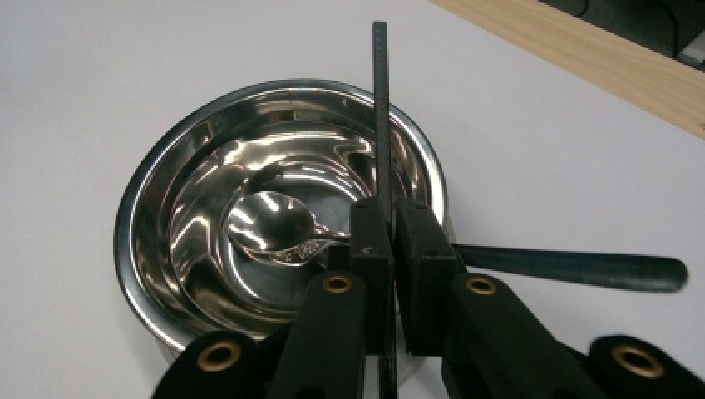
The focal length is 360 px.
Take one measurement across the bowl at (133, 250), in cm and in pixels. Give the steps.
Real span ≈ 13.5 cm
Edge pixels: (155, 337), (319, 80)
Apparent span = √((319 − 155)² + (337 − 80)²) = 305 px
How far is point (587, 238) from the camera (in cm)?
19.1
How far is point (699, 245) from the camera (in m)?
0.19
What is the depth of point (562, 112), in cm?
23.7
